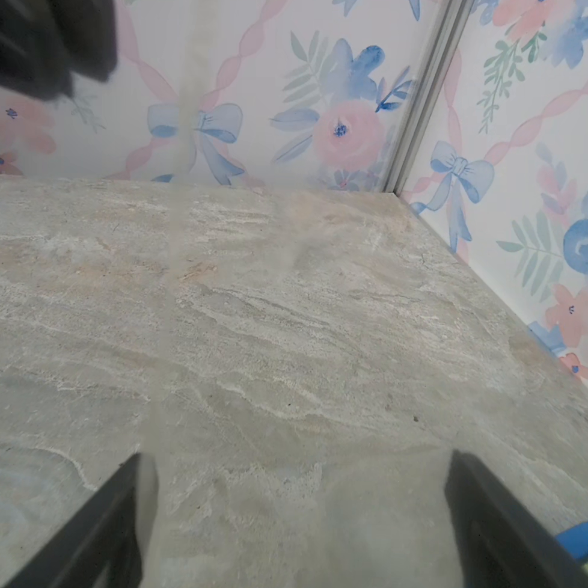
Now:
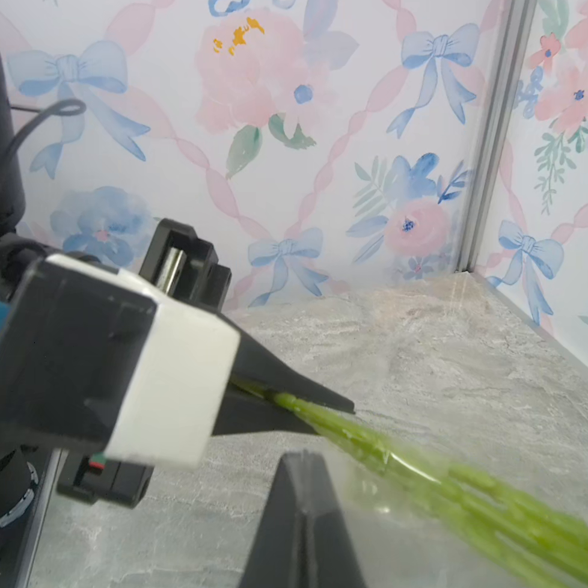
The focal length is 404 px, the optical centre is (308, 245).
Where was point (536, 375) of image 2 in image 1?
[448, 291]
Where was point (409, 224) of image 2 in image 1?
[342, 129]
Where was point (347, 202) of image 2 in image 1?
[275, 80]
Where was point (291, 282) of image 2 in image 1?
[199, 166]
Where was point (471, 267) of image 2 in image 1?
[397, 192]
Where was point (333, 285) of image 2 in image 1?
[247, 181]
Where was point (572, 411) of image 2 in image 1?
[478, 327]
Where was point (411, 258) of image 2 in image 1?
[338, 170]
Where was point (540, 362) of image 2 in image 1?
[453, 281]
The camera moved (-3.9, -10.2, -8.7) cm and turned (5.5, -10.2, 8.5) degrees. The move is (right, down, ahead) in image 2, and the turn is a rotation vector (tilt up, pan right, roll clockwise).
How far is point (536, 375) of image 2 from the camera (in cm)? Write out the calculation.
In image 1: (448, 291)
Lens distortion: small, but non-square pixels can throw off triangulation
Depth ≈ 58.1 cm
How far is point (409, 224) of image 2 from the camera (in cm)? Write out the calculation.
In image 1: (342, 129)
Lens distortion: small, but non-square pixels can throw off triangulation
Depth ≈ 79.0 cm
